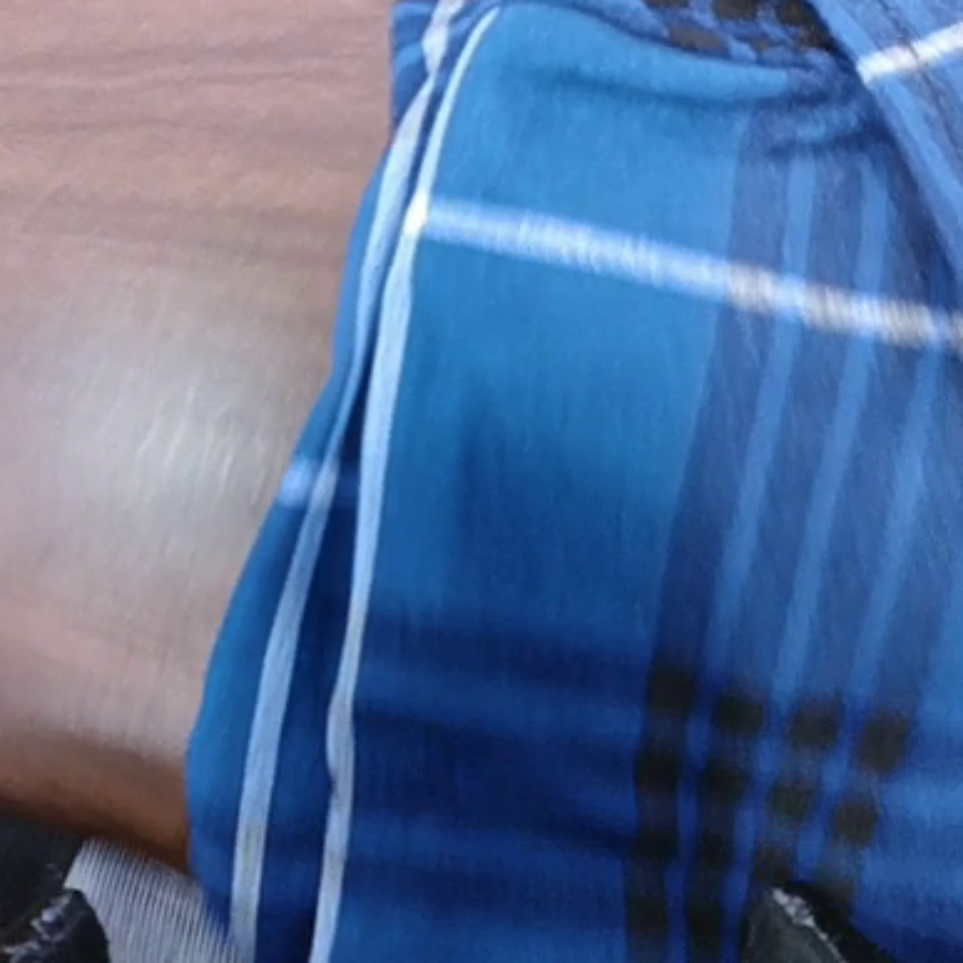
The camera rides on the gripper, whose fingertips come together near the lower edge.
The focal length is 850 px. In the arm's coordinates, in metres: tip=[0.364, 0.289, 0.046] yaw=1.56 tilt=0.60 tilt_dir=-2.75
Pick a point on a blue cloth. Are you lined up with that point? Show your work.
Blue cloth: pixel (700, 556)
Where the gripper would land if lowered straight down: (429, 947)
Gap right in the image ≈ 0.031 m
Gap up in the image ≈ 0.047 m
Image right, in the arm's axes = (cos(yaw), sin(yaw)) = (cos(1.56), sin(1.56)) = (0.011, 1.000)
Image up, in the arm's axes = (-sin(yaw), cos(yaw)) = (-1.000, 0.011)
Move = gap right × image right + gap up × image up = 0.031 × (0.011, 1.000) + 0.047 × (-1.000, 0.011) = (-0.047, 0.032) m
New position = tip + move = (0.364, 0.289) + (-0.047, 0.032) = (0.317, 0.321) m
Length of the move = √((-0.047)² + 0.032²) = 0.057 m
Lined up (within 0.02 m)? 0.057 ≥ 0.02, so no
